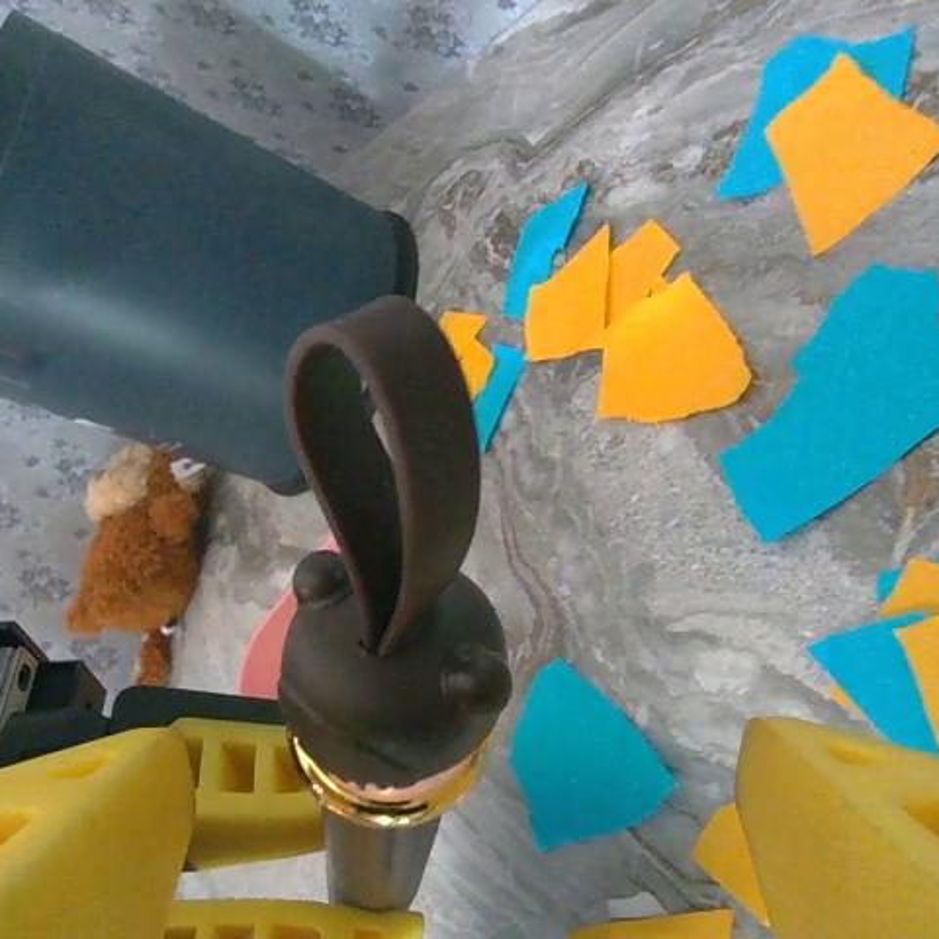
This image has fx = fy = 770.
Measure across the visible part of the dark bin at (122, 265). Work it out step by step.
Physical size ≈ 20.2 cm
Edge pixels: (70, 415), (225, 127)
Apparent size = √((225 - 70)² + (415 - 127)²) = 327 px
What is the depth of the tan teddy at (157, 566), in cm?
66.6
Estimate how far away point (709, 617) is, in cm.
26.3
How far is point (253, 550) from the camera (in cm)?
60.1
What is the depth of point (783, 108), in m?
0.302
